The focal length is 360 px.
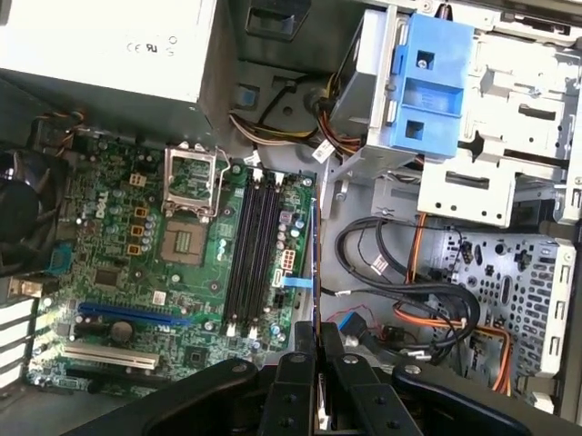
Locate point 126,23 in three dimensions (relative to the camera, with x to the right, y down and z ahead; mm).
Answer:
(-99, -120, 213)

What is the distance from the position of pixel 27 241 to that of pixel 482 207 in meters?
0.32

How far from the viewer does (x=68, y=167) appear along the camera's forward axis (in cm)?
29.7

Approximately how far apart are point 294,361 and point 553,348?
0.647ft

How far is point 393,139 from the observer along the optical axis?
0.21 m

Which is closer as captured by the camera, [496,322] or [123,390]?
[496,322]

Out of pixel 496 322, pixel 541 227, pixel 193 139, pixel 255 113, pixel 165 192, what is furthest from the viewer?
pixel 255 113

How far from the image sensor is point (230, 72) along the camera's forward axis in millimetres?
310

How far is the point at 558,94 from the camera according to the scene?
0.749 ft

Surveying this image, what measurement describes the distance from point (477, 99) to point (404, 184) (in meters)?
0.11

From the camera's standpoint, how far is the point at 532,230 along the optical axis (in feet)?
0.79

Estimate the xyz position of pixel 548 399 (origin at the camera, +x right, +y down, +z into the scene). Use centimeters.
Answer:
(15.6, 10.8, 21.6)

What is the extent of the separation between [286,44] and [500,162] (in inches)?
7.98

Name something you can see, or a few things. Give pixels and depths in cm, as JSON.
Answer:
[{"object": "blue bracket", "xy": [431, 85], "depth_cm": 21.5}]

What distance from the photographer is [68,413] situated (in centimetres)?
31.3

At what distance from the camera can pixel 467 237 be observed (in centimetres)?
34.3

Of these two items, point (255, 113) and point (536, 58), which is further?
point (255, 113)

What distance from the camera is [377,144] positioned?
219mm
